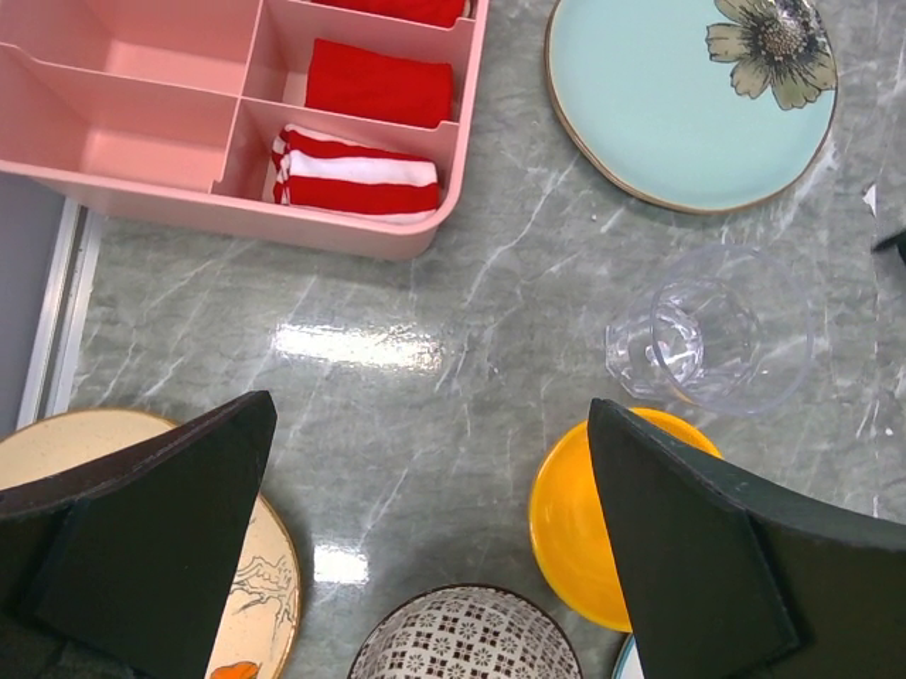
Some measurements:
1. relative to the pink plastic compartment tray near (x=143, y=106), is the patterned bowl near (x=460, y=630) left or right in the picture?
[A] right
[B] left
A
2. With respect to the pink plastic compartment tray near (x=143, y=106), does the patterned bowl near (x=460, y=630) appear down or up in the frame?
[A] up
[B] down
B
